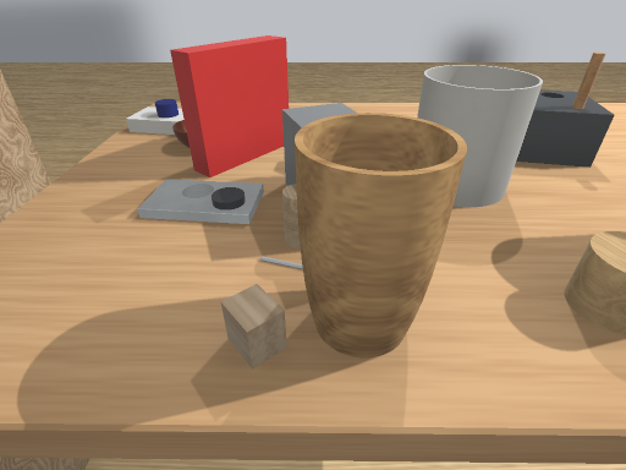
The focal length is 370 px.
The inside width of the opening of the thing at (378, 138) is 63 mm.
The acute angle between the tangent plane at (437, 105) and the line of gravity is 0°.
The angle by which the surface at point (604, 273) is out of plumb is 0°.
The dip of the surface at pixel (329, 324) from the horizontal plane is 81°.
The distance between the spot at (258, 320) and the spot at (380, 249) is 73 mm.
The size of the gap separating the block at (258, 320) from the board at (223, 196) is 103 mm.
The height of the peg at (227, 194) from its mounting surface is 7 mm.
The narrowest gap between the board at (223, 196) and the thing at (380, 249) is 99 mm.
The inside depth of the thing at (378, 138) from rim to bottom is 107 mm.
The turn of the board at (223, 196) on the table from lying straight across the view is 6°.
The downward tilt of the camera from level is 35°.
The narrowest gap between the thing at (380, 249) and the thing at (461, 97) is 124 mm.
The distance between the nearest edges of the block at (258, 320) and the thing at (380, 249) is 14 mm.
